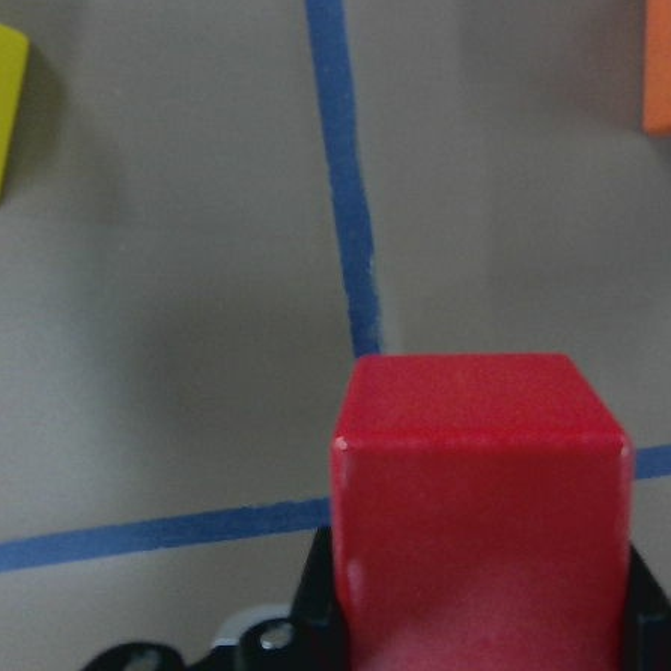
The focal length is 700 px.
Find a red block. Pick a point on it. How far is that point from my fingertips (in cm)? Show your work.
Where the fingertips would meet: at (465, 562), depth: about 16.0 cm
Red block: at (483, 467), depth: about 11.6 cm
Forward = object depth - fingertip depth = 11.6 - 16.0 = -4.4 cm
Right of the fingertips: about 0.0 cm
Down from the fingertips: about -3.2 cm
Straight-line distance = sqrt(forward^2 + right^2 + down^2) = sqrt((-4.4)^2 + 0.0^2 + (-3.2)^2) = 5.4 cm
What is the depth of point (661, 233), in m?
0.197
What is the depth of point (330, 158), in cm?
19.2
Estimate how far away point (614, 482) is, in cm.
11.7
